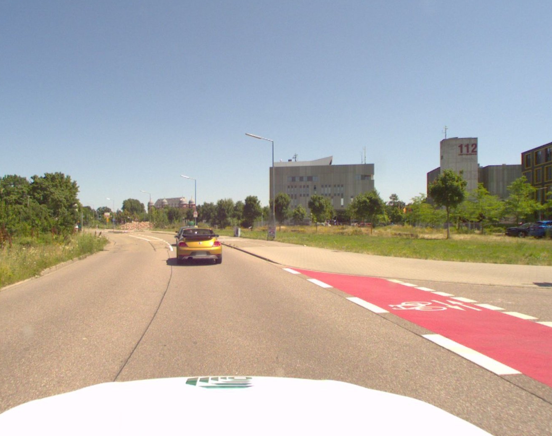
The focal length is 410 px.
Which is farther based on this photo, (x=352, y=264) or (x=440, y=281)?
(x=352, y=264)

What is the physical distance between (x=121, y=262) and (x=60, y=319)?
438 inches

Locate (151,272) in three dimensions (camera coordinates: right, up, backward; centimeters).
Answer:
(-420, -180, -1308)

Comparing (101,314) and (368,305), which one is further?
(368,305)

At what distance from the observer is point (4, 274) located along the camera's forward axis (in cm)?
997

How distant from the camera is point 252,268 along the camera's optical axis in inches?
572

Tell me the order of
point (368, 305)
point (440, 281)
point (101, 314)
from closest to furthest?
1. point (101, 314)
2. point (368, 305)
3. point (440, 281)

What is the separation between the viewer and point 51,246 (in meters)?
18.7

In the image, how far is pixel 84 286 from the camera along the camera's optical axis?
33.6 ft

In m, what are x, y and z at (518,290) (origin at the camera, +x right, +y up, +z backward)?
(5.13, -1.56, -9.79)

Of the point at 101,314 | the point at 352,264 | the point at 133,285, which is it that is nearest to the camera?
the point at 101,314

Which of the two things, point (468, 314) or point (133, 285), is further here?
point (133, 285)

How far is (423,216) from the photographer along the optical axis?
7739 cm

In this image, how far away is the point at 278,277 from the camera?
1205 cm

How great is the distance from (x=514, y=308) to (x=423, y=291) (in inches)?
81.7

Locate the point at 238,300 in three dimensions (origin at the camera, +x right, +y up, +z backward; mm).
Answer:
(-837, -1677, -8390)

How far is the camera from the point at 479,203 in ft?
176

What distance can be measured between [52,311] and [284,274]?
7034 millimetres

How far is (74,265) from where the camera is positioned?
16.0m

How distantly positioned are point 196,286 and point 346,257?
9051 millimetres

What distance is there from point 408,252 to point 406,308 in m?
13.2

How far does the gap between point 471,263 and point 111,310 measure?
12.4 m

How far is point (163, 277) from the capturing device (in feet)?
38.9
